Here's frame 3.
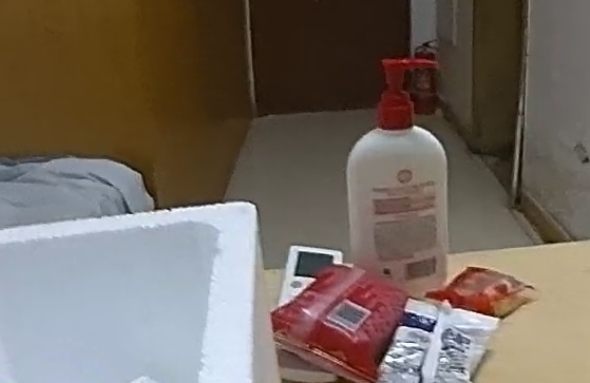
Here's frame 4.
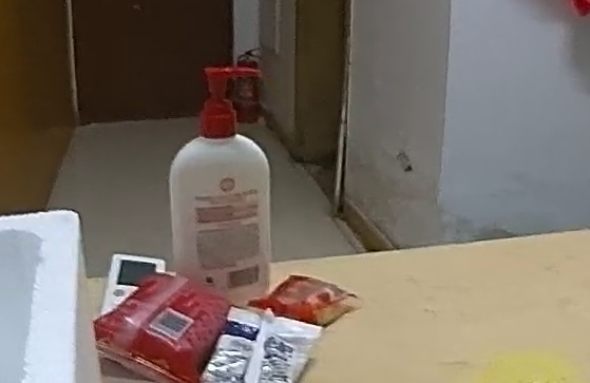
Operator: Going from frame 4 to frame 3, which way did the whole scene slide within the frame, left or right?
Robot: Right
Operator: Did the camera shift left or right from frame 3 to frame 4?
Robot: Right
